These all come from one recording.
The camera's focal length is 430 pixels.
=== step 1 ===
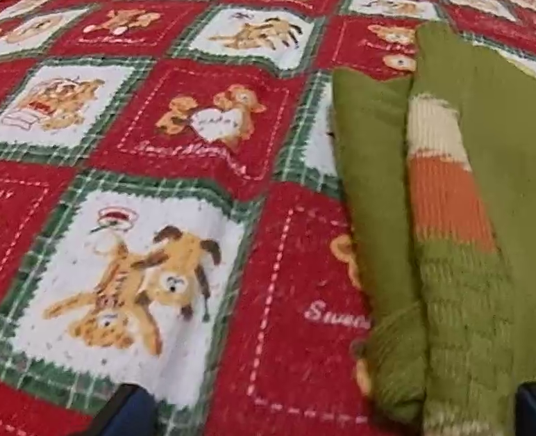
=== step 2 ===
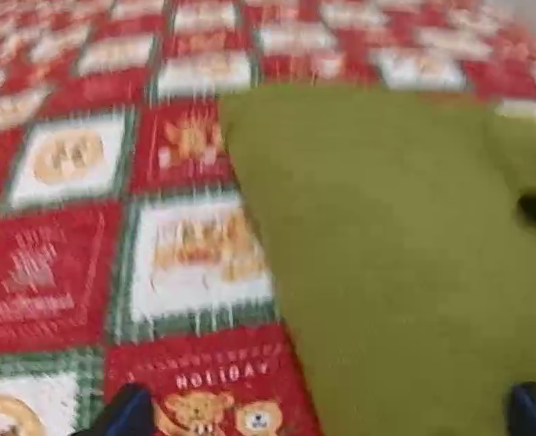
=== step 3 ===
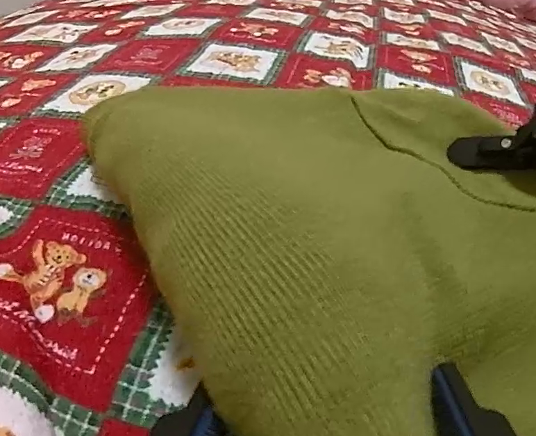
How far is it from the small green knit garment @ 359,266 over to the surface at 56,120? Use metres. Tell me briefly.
It's about 0.269 m.
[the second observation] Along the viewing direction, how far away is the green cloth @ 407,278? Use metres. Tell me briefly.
The depth is 0.157 m.
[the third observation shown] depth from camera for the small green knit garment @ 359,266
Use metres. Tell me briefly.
I'd estimate 0.113 m.
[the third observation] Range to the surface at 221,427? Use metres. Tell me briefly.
Looks like 0.100 m.
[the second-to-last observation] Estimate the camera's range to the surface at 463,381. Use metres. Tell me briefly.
That's 0.125 m.
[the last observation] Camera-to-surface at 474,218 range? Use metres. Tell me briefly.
Roughly 0.154 m.
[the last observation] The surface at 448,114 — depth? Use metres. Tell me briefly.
Maybe 0.220 m.
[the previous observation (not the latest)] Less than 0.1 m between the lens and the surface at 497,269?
no
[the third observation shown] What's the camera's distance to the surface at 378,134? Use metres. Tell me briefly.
Maybe 0.204 m.
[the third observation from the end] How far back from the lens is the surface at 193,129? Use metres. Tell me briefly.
Maybe 0.190 m.
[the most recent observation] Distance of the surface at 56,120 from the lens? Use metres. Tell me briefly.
0.288 m, roughly.
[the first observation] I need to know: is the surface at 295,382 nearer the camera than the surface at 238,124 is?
yes
